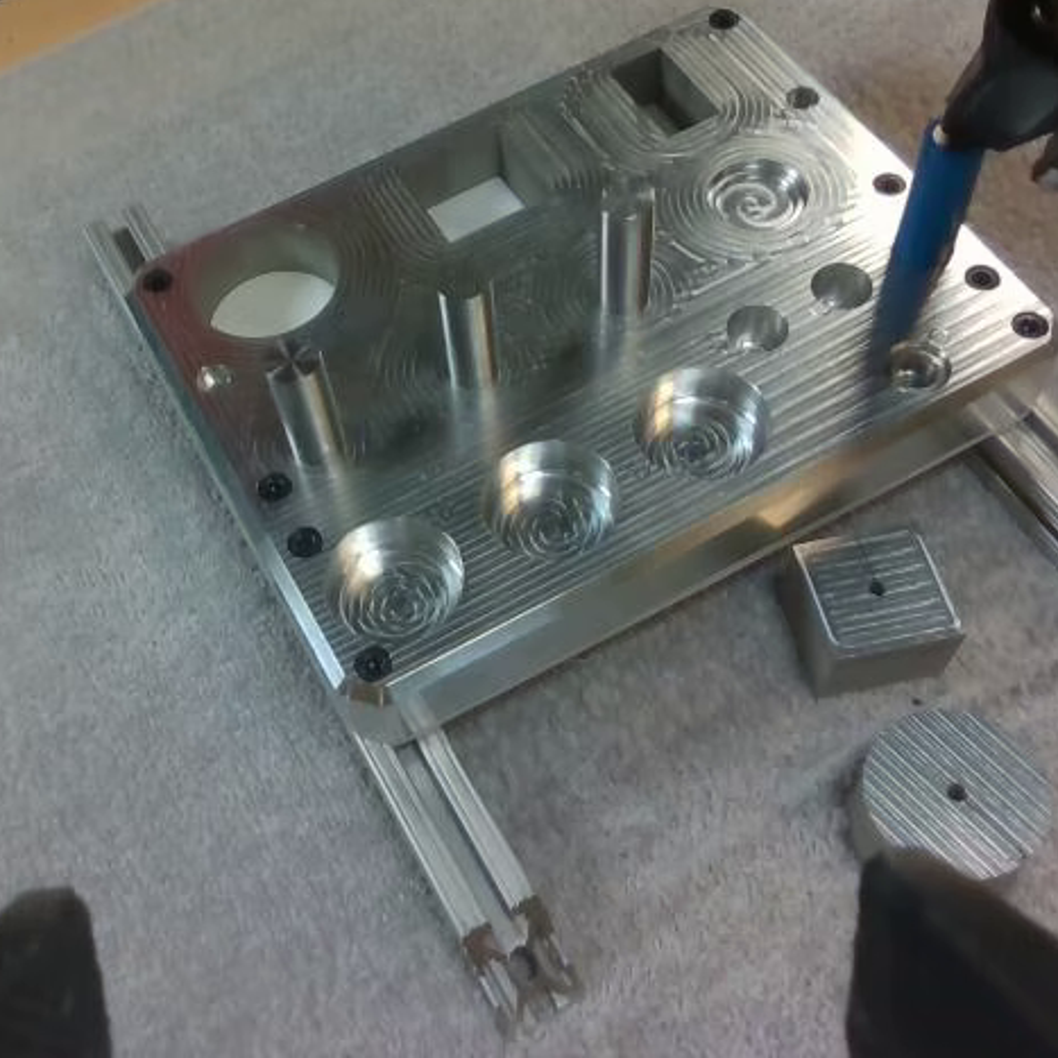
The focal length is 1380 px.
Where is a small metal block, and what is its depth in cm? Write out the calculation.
Pixel: (866, 603)
Opposite edges: (792, 624), (946, 595)
Size in pixels = sqrt((946 - 792)**2 + (624 - 595)**2) = 157 px
Physical size ~ 4.5 cm
Depth = focal length * physical size / size in pixels = 1380 * 4.5 / 157 = 39.6 cm
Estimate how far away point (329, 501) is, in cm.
41.2
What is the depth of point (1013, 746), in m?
0.384
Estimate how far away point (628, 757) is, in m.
0.423
